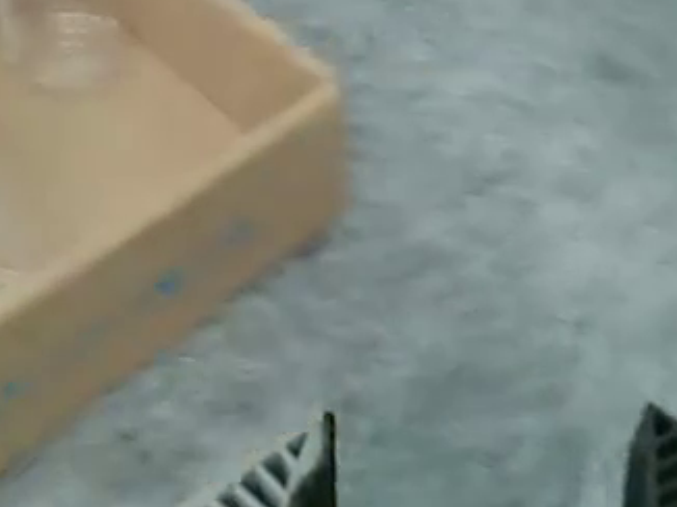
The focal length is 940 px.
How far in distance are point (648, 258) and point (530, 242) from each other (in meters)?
0.040

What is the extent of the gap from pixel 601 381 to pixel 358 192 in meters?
0.108

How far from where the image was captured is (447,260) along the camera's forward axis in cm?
31.1

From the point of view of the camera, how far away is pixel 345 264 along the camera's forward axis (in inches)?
12.32

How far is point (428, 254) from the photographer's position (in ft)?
1.027

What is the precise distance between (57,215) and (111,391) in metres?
0.071

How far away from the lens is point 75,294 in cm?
24.9

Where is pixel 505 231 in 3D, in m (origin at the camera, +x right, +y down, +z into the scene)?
(0.057, -0.008, 0.315)

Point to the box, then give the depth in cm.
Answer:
(90, 329), 26.3 cm

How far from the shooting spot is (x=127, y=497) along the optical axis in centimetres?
27.1

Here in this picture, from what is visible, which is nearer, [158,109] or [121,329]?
[121,329]

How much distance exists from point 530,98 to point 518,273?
80 millimetres

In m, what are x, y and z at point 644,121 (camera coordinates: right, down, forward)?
(0.113, -0.049, 0.340)

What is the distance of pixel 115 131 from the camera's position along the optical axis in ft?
1.144

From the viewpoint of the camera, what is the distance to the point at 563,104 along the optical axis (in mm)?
347

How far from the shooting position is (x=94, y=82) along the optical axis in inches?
14.30

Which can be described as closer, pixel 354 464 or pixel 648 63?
pixel 354 464
